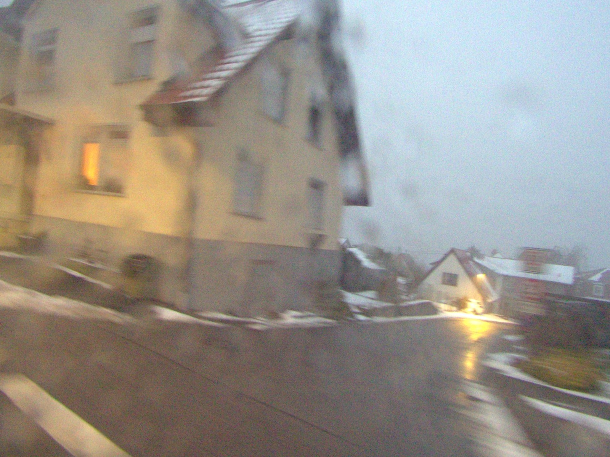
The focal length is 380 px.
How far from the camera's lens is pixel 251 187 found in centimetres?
1068

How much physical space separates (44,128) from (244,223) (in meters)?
6.31

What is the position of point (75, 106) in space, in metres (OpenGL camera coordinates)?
(-6.12, 3.13, -10.35)

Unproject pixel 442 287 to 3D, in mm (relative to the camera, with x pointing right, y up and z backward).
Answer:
(15296, -6303, -41202)

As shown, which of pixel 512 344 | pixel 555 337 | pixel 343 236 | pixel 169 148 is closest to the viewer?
pixel 169 148

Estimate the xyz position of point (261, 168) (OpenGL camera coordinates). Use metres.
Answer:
(-1.25, 1.65, -10.93)

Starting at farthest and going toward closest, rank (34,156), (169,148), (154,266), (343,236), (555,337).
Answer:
(343,236), (34,156), (555,337), (169,148), (154,266)

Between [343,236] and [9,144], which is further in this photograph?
[343,236]

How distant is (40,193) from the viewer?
429 inches

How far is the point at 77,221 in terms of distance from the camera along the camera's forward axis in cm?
992

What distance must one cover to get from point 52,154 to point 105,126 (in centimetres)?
225

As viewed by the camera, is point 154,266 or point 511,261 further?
point 511,261

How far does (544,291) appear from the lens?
31.9ft

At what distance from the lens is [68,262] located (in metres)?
8.71

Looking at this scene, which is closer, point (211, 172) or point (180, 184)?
point (180, 184)

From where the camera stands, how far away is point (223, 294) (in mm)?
9689

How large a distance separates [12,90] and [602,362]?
19.5 m

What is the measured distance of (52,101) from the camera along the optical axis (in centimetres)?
1092

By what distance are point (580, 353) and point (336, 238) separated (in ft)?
29.0

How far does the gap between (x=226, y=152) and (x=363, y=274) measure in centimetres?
1536

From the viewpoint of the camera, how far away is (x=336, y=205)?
49.9ft

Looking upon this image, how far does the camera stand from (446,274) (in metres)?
41.5

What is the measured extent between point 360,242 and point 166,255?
774 inches
